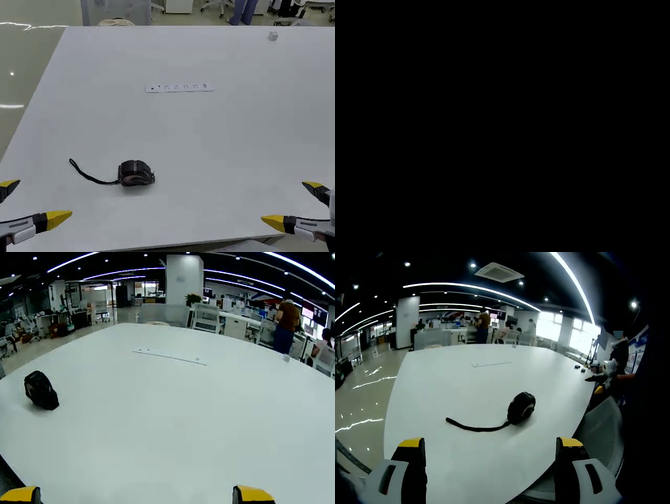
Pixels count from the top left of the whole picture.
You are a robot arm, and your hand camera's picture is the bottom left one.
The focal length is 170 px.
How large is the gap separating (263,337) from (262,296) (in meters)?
3.392

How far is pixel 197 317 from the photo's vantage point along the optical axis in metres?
2.885

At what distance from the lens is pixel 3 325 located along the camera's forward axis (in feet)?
11.352

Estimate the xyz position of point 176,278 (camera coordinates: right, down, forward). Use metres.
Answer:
(0.470, -3.625, 5.436)

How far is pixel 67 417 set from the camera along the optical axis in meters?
0.314

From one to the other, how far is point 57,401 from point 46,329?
5716 millimetres

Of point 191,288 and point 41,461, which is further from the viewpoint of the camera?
point 191,288

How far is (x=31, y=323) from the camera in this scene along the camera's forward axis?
411.2 cm

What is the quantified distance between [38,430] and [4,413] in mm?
170

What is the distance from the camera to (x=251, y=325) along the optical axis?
10.718 ft

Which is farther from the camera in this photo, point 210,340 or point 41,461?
point 210,340

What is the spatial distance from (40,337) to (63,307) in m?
1.285

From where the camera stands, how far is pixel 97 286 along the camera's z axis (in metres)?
5.719

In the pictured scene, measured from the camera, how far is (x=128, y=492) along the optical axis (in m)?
0.193

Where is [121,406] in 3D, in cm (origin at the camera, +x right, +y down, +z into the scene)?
(-10.1, 6.3, 36.4)

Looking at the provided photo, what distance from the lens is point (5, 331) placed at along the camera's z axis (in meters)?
3.420

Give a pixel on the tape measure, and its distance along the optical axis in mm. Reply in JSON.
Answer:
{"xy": [41, 389], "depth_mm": 311}

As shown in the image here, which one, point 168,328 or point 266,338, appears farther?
point 266,338
